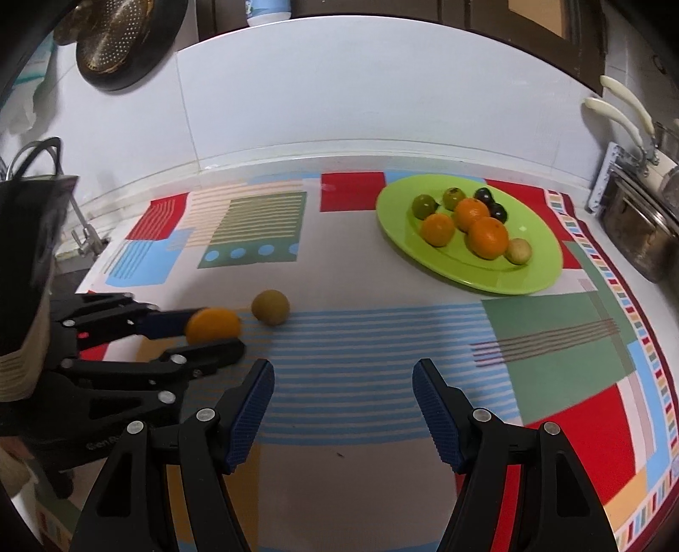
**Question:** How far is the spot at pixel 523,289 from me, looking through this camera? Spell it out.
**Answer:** seven inches

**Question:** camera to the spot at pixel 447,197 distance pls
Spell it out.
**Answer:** eleven inches

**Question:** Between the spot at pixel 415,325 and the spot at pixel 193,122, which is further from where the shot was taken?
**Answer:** the spot at pixel 193,122

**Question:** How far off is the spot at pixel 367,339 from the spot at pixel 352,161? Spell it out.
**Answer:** ten inches

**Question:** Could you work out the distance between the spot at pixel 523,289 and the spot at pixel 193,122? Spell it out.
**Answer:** seventeen inches

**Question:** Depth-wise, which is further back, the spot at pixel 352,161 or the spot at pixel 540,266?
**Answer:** the spot at pixel 352,161

